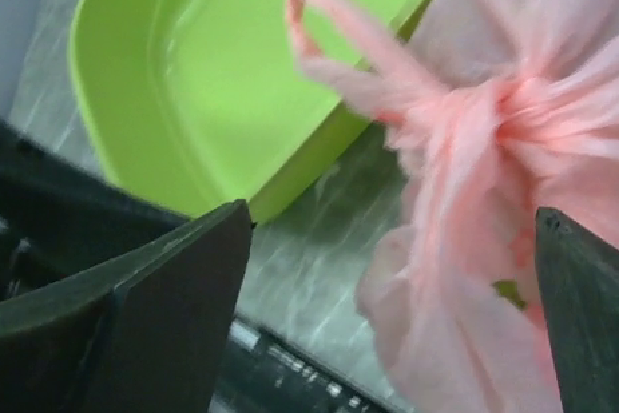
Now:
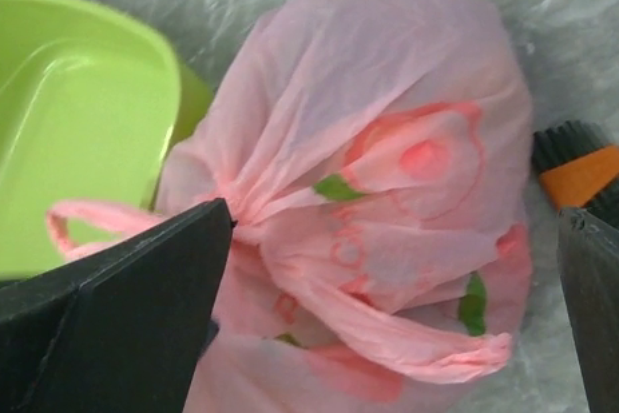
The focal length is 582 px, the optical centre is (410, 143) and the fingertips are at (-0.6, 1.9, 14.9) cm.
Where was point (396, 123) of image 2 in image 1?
out of view
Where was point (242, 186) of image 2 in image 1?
[559, 95]
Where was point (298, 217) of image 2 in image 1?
[609, 169]
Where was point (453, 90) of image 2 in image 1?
out of view
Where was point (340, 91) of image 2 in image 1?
out of view
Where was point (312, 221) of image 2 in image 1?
out of view
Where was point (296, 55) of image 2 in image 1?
out of view
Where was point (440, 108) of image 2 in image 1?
out of view
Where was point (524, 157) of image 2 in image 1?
out of view
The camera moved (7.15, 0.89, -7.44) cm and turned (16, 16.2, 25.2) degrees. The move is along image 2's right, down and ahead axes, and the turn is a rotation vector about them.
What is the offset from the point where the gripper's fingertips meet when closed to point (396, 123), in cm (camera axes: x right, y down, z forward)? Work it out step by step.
Match in image 1: out of view, so can't triangulate
Depth by eye ~ 26.9 cm
Right of the camera = (x - centre x) * depth / focal length = (396 - 410) * 26.9 / 582 = -0.6 cm
Down from the camera = (y - centre y) * depth / focal length = (123 - 143) * 26.9 / 582 = -0.9 cm
From the fingertips = (right, down, depth) - fingertips = (-0.6, -0.9, 26.9) - (-0.6, 1.9, 14.9) = (0.0, -2.8, 12.0) cm
Would the fingertips close on that exact spot? no
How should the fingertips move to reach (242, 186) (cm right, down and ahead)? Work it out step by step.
Match in image 1: (559, 95)
Lens distortion: small
Corrected for the turn = (559, 95) rotated by (-16, -16.2, -25.2) degrees = (397, 232)
Disparity in x = 397 - 242 = 155 px
Pixels from centre = 397 - 410 = -13 px
Depth = (focal length * move right - pixels from centre * move ahead) / disparity = (582 * 7.15 - (-13) * (-7.44)) / 155 = (4161.3 - 96.72) / 155 = 4064.58 / 155 = 26.2 cm
Right of the camera = (x - centre x) * depth / focal length = (242 - 410) * 26.2 / 582 = -7.6 cm
Down from the camera = (y - centre y) * depth / focal length = (186 - 143) * 26.2 / 582 = 1.9 cm
From the fingertips = (right, down, depth) - fingertips = (-7.6, 1.9, 26.2) - (-0.6, 1.9, 14.9) = (-7.0, 0.0, 11.3) cm
Would the fingertips close on that exact spot? no
